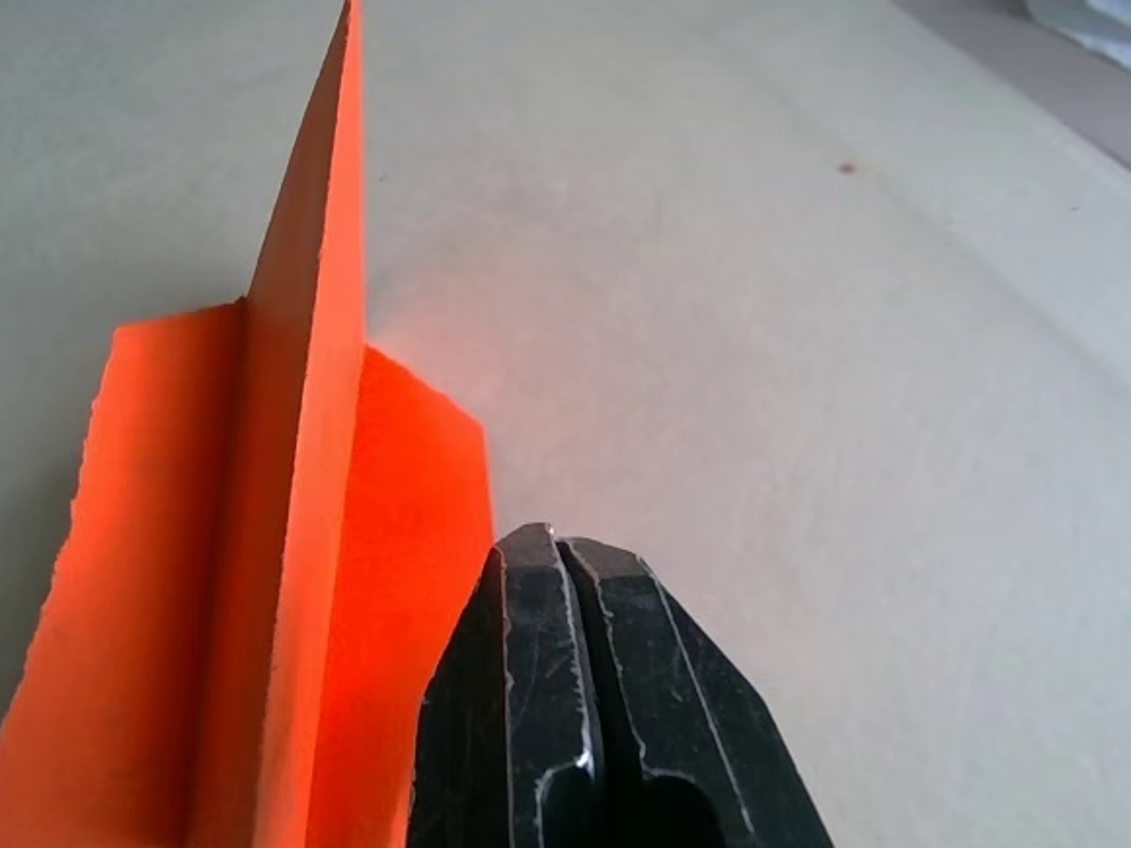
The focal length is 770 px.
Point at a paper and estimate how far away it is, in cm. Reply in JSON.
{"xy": [279, 540], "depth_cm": 9.3}
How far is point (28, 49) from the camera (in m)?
0.20
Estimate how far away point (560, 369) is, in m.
0.16
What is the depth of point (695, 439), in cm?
14.9
